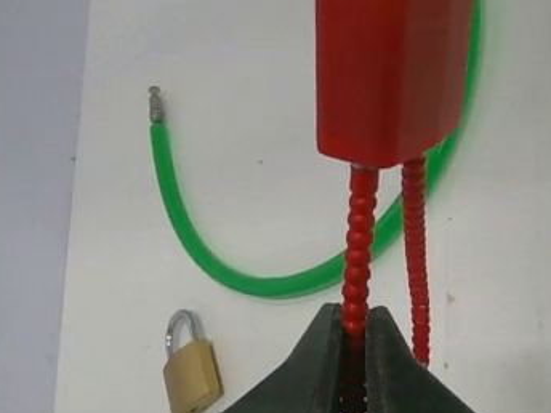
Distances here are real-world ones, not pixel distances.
I'm wondering how far point column 455, row 368 is from point column 114, row 277.
35.8 cm

I'm wondering how far point column 53, row 15 is from point column 213, row 335.
41.6 cm

I'm wondering how far point column 87, row 349 is from point column 18, row 181.
17.7 cm

Am I right that point column 213, row 335 is closer to the camera than point column 18, row 181, or not?
Yes

Estimate how far from the lens point column 87, row 349 is.
57.4 cm

Tell me which of point column 53, row 15 and point column 455, row 368 is more distant from the lens.
Point column 53, row 15

I'd like the distance from the camera to point column 114, row 277.
55.2 cm

